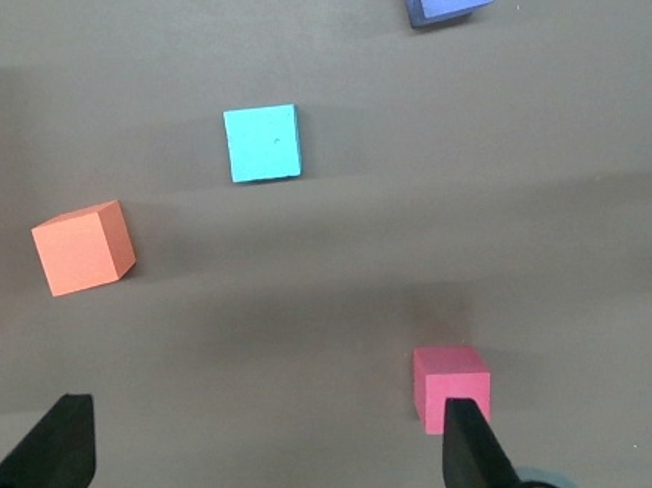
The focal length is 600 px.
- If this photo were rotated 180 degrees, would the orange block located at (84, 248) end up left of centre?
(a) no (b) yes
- a
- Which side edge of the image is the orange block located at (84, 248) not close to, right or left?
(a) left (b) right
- b
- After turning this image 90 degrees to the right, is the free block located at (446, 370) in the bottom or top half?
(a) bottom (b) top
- a
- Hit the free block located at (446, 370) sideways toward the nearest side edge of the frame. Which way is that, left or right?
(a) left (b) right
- b
